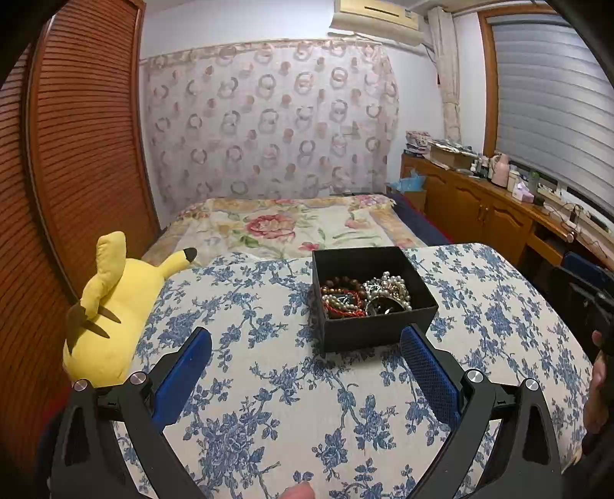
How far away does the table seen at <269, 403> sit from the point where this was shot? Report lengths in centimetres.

Approximately 20.0 cm

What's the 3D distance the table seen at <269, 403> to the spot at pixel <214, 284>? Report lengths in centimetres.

Approximately 21.5 cm

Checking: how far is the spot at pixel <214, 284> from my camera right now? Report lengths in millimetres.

Approximately 355 mm

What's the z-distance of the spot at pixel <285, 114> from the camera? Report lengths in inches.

Approximately 69.1 in

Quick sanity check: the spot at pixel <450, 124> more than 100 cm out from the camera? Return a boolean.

True

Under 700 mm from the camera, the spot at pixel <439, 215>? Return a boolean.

False

